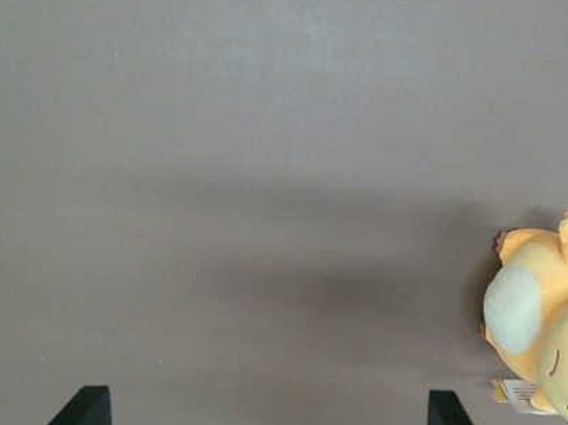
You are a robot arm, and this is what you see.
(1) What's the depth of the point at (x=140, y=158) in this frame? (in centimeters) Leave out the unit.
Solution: 57.1
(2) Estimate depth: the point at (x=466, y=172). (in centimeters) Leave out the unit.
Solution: 55.4
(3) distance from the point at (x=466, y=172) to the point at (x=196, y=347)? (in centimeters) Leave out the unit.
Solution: 34.6
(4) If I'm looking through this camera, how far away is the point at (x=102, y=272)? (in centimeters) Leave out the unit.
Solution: 60.2
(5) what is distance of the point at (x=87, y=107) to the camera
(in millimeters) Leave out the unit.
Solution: 563
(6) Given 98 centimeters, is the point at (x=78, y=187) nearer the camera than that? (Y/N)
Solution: Y
